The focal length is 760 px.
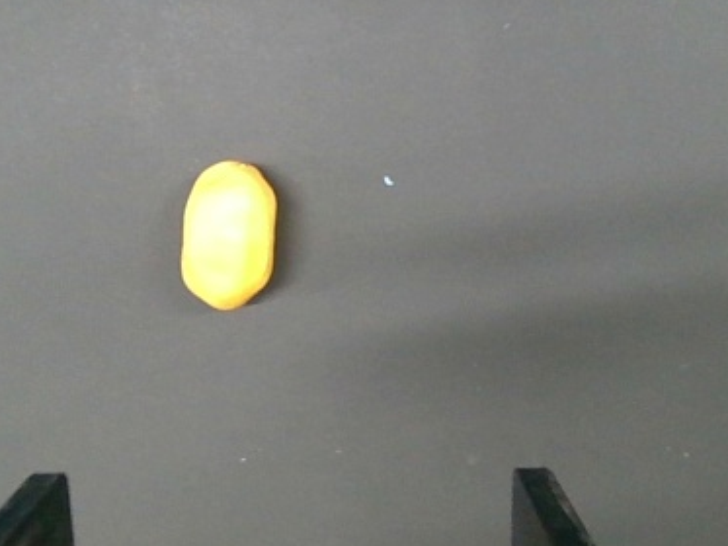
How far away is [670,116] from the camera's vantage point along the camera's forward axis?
18.99 inches

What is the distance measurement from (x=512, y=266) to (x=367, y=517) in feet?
0.679

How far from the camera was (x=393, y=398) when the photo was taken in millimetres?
527

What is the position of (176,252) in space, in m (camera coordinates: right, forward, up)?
(-0.125, 0.502, 0.014)

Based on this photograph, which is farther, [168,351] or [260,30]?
[168,351]

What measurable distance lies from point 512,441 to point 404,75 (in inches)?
10.28

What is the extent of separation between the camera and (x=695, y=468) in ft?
1.771

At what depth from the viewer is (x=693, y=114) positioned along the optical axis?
48.2cm

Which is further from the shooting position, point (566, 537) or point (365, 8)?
point (365, 8)

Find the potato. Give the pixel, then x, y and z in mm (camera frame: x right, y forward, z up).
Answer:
(231, 236), at (-80, 456, 22)

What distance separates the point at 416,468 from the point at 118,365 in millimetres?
220

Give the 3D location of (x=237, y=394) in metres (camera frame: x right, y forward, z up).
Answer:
(-0.088, 0.526, -0.084)

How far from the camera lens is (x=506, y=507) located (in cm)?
54.6

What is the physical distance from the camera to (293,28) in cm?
46.8

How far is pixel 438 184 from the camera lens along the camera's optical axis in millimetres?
492

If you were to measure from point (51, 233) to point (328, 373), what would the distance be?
0.209m

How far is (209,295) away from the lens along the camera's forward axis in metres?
0.474

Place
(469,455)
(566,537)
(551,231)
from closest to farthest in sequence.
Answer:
(566,537) → (551,231) → (469,455)
